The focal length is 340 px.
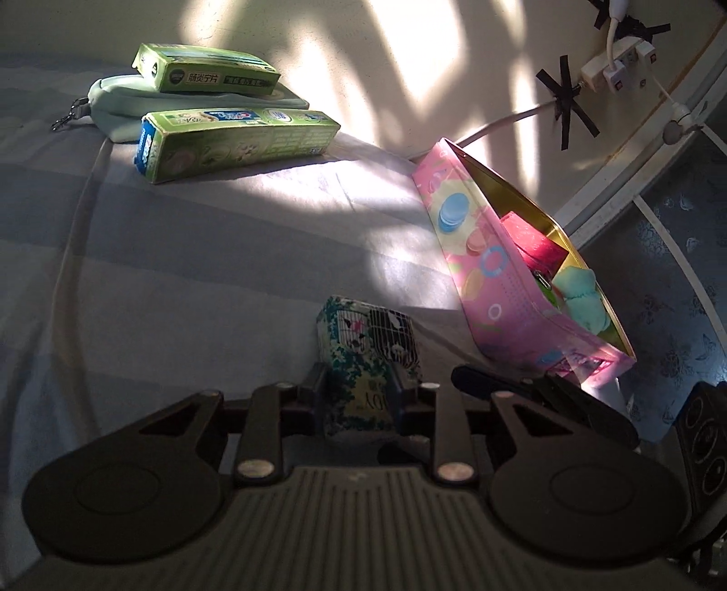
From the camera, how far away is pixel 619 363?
31.9 centimetres

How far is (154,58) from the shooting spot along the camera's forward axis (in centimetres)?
18.8

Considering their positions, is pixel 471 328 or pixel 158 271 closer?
pixel 158 271

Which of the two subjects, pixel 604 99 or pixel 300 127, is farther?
pixel 604 99

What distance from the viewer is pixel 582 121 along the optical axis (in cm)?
46.3

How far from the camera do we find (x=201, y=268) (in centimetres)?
16.8

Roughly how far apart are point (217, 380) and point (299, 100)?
0.966 feet

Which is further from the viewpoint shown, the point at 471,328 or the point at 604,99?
the point at 604,99

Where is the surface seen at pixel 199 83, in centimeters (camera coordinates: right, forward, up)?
(-12.6, 21.8, 17.0)

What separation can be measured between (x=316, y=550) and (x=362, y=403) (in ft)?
0.306

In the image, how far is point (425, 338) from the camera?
0.761 feet

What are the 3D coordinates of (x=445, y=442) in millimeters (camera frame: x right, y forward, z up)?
(21, 70, -34)

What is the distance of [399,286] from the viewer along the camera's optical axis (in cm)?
25.3

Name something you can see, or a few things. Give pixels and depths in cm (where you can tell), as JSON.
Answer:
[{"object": "small flower-patterned tissue pack", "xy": [364, 346], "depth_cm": 15.0}, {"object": "white power strip", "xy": [618, 68]}, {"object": "mint pouch", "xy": [118, 100], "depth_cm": 16.8}, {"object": "open pink tin", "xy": [491, 282], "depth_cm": 26.6}, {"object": "smaller green box", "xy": [209, 68], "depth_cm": 21.4}, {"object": "long green toothpaste box", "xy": [246, 141], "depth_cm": 22.4}]

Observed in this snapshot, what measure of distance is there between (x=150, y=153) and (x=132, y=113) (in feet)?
0.176

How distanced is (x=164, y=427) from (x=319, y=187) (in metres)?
0.243

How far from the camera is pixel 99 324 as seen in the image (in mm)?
118

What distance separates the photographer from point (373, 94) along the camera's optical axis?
0.392 metres
